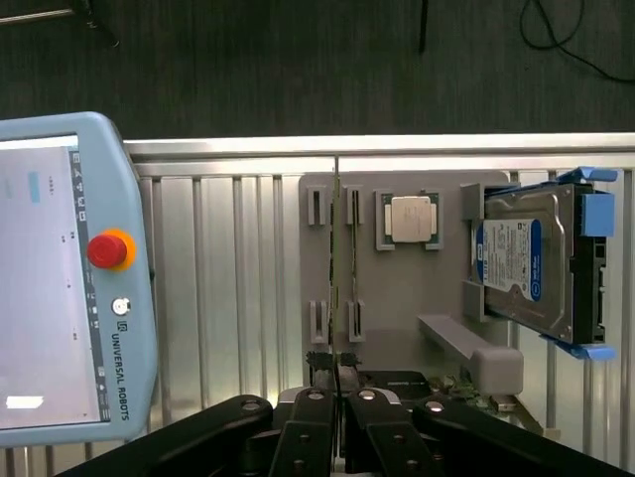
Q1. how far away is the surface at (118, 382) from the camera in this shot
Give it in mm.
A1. 347

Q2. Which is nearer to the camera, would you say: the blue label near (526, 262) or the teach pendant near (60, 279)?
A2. blue label

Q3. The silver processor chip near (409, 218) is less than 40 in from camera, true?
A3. Yes

